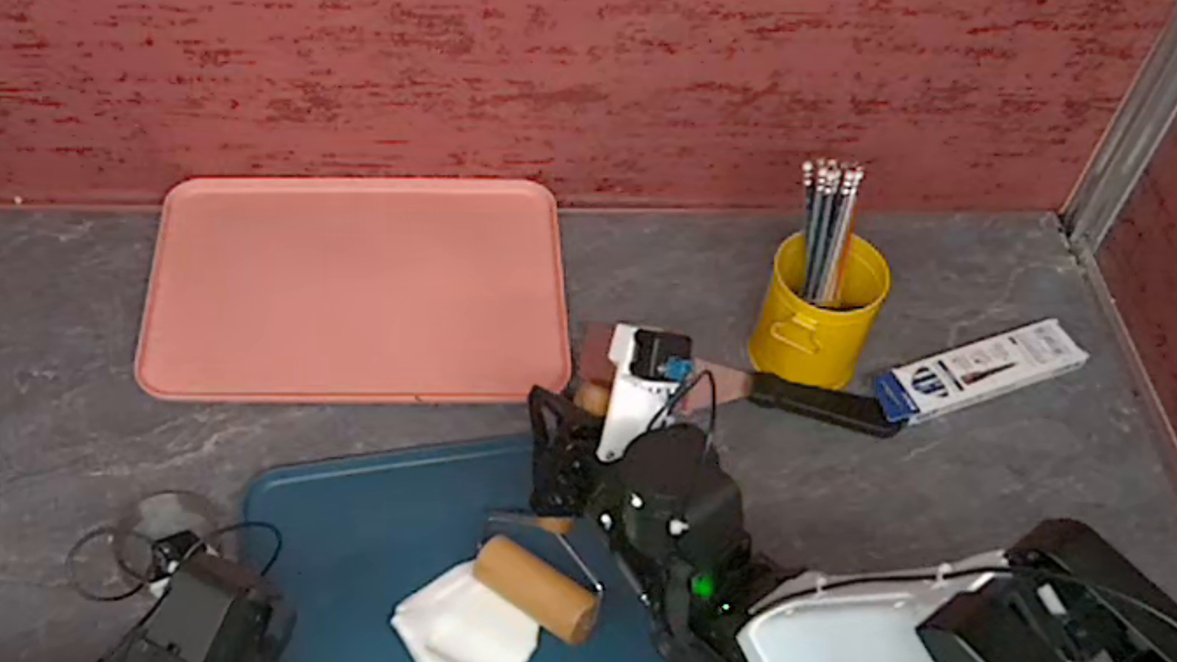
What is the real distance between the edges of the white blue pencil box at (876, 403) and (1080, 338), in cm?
20.1
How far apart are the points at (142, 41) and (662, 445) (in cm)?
62.3
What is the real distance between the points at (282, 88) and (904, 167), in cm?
60.4
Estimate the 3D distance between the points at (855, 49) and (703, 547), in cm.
58.1
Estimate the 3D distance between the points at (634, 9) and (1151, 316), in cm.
56.7
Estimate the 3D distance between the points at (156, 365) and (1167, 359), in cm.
91.0
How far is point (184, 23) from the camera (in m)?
1.097
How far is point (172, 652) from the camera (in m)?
0.708
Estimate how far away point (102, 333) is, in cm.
114.1
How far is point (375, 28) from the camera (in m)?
1.105
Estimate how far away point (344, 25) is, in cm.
110.1
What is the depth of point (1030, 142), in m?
1.207
